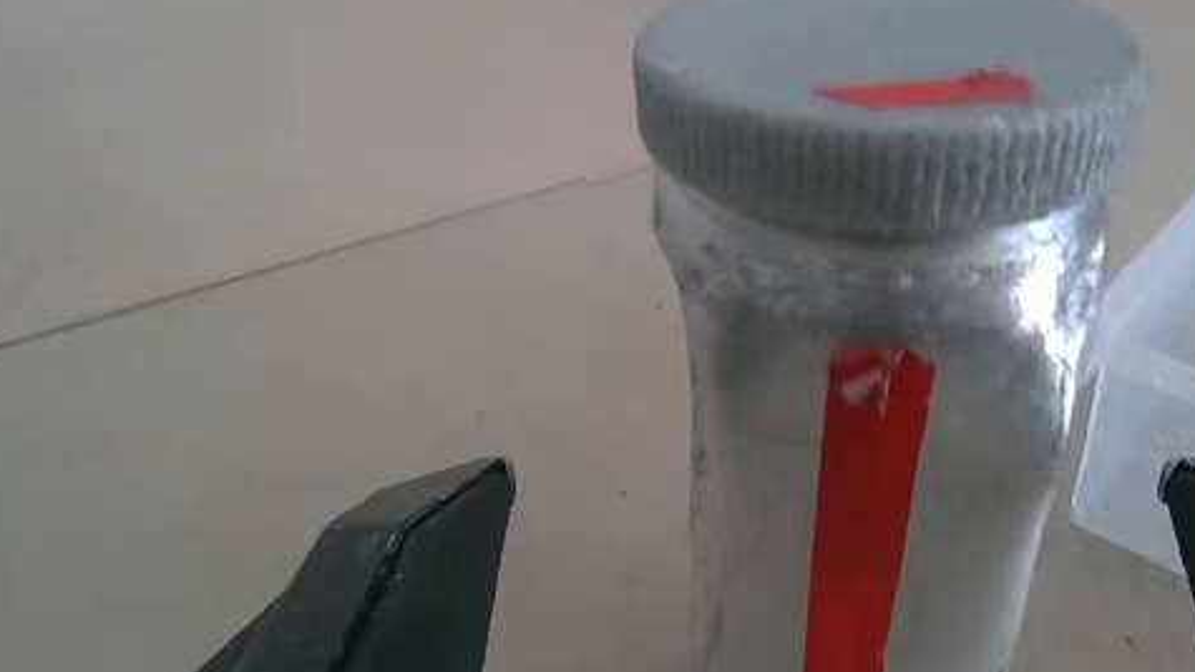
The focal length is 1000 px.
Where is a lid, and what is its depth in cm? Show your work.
Pixel: (856, 96)
Edge pixels: (637, 98), (1143, 98)
Size in pixels = 1143 - 637 = 506 px
True size ~ 4.5 cm
Depth = focal length * true size / size in pixels = 1000 * 4.5 / 506 = 8.9 cm
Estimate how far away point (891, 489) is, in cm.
10.2
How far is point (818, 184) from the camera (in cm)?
8.2
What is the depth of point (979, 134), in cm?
8.0
